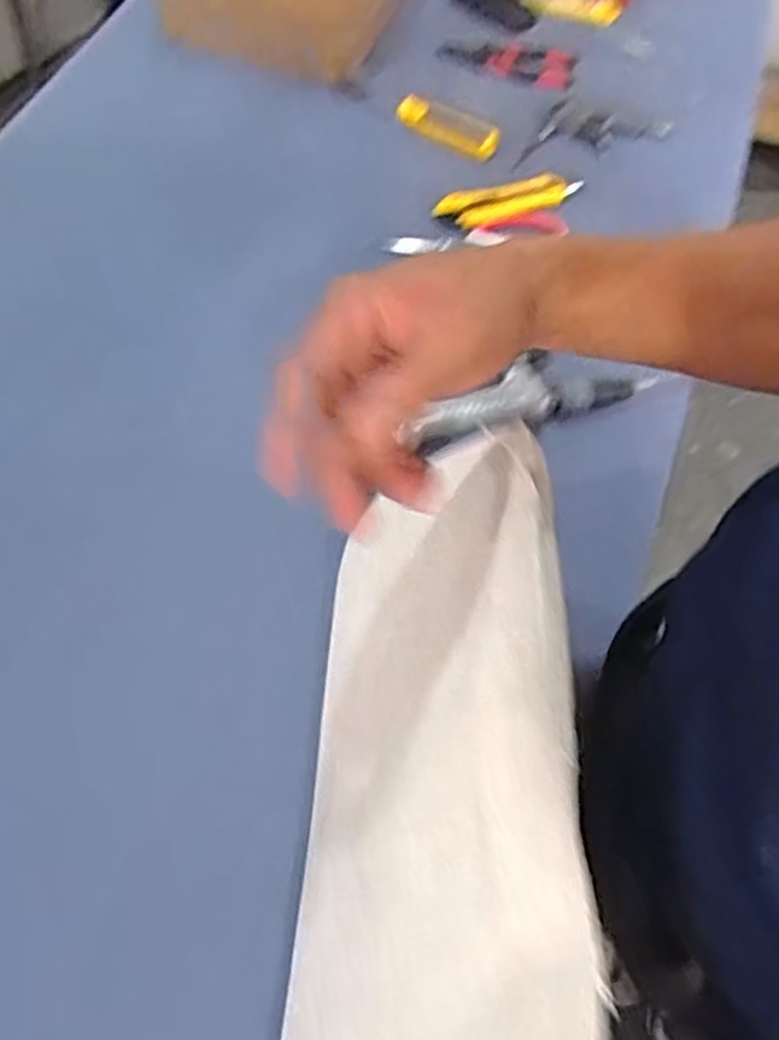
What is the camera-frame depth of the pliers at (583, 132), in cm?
88.3
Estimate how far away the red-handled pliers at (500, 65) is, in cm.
92.1
